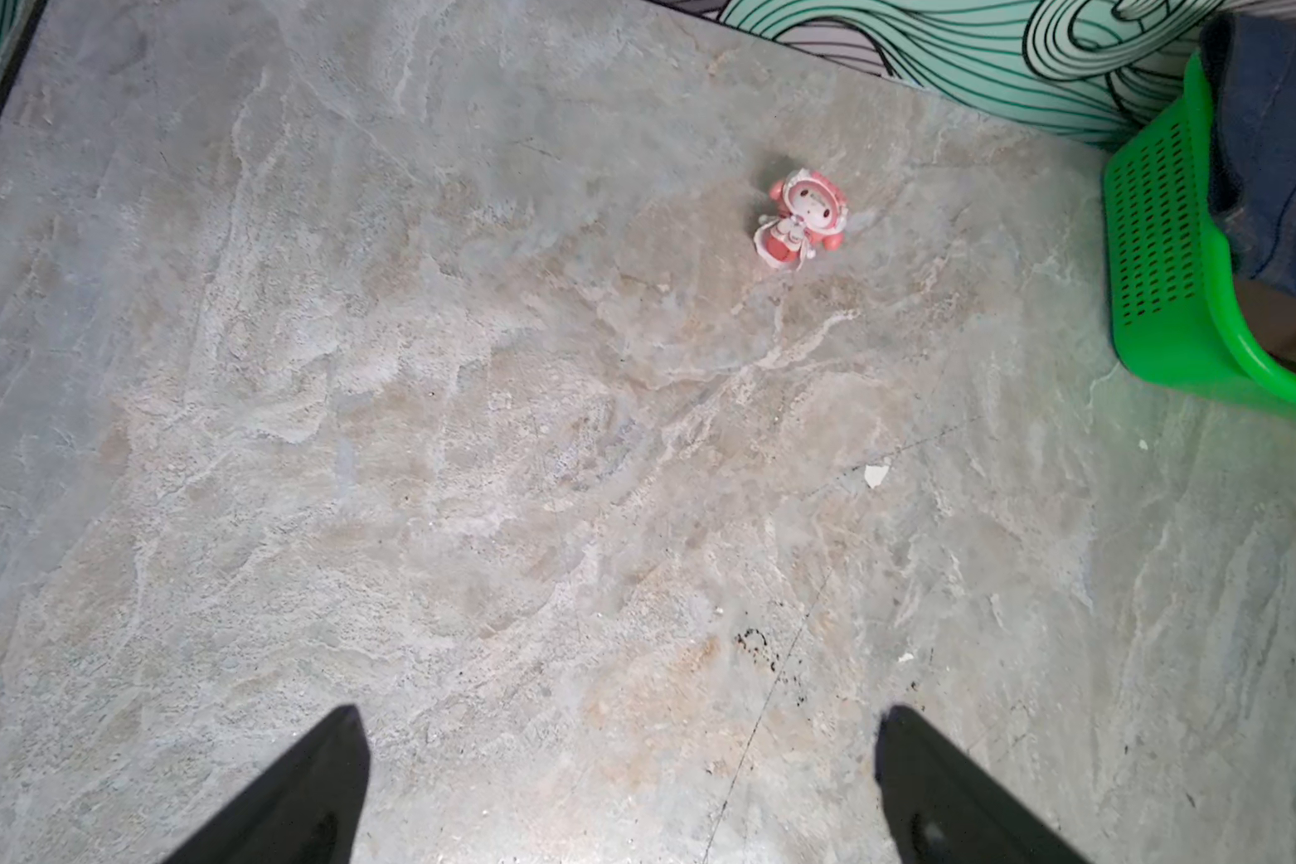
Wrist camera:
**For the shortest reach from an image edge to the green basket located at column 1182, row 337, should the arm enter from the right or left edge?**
right

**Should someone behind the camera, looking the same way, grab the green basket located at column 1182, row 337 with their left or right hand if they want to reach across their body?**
left

